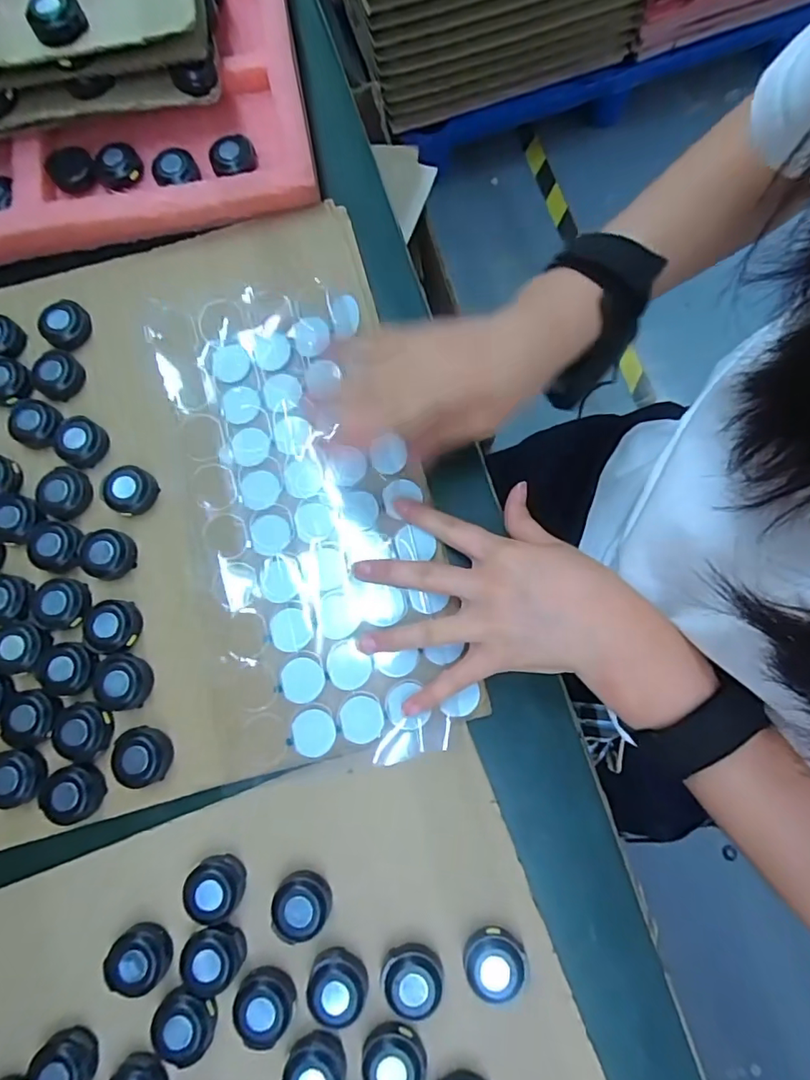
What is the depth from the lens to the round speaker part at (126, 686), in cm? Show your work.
Edge pixels: (92, 682), (154, 682)
True span parallel to the image plane ≈ 3.5 cm
Span in the image = 154 − 92 = 62 px
Focal length ≈ 530 px
Distance = focal length × true span / span in the image = 530 × 3.5 / 62 = 29.9 cm
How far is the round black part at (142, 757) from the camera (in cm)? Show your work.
Edge pixels: (111, 757), (174, 757)
True span parallel to the image plane ≈ 3.4 cm
Span in the image = 174 − 111 = 63 px
Distance = focal length × true span / span in the image = 530 × 3.4 / 63 = 28.6 cm
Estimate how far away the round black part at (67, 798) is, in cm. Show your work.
Edge pixels: (38, 794), (105, 794)
True span parallel to the image plane ≈ 3.6 cm
Span in the image = 105 − 38 = 67 px
Distance = focal length × true span / span in the image = 530 × 3.6 / 67 = 28.5 cm
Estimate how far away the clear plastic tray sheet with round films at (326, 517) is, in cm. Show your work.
Edge pixels: (273, 292), (376, 762)
True span parallel to the image plane ≈ 28.7 cm
Span in the image = √((376 − 273)² + (762 − 292)²) = 481 px
Distance = focal length × true span / span in the image = 530 × 28.7 / 481 = 31.6 cm
